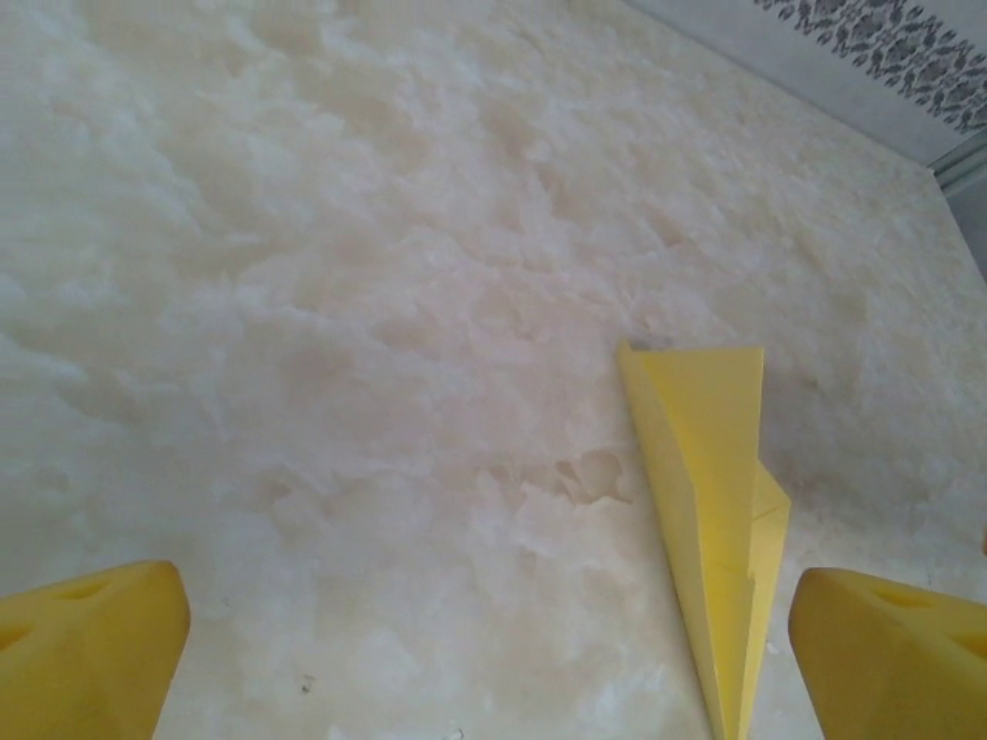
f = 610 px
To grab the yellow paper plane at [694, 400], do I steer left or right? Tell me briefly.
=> right
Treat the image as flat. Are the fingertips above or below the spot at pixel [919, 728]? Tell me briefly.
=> The fingertips appear above the spot at pixel [919, 728] in the image.
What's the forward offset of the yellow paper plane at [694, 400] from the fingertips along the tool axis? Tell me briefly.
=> Close to 0.180 meters.
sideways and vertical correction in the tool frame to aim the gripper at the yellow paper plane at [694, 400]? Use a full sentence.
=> Move the gripper 0.096 meters to the right and 0.062 meters down.
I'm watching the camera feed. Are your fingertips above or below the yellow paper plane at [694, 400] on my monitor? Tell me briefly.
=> In the image, the fingertips are below the yellow paper plane at [694, 400].
